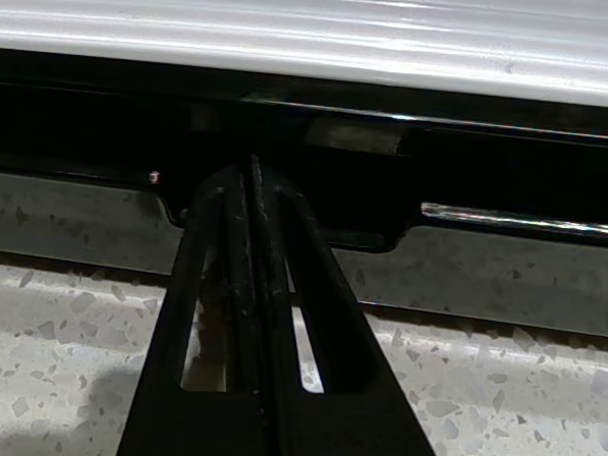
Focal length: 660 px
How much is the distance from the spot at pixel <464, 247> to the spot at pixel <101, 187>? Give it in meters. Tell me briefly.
0.066 m or so.
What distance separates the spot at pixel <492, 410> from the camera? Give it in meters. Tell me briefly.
Looks like 0.157 m.
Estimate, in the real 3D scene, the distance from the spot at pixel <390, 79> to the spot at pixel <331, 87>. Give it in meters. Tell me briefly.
~0.010 m
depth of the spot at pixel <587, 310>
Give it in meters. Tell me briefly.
I'd say 0.142 m.
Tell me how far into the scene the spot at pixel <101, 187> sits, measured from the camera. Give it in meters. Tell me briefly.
Maybe 0.116 m.
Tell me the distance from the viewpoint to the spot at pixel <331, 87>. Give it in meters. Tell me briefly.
Its depth is about 0.112 m.
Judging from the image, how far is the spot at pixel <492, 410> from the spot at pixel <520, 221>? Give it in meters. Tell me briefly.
About 0.057 m.
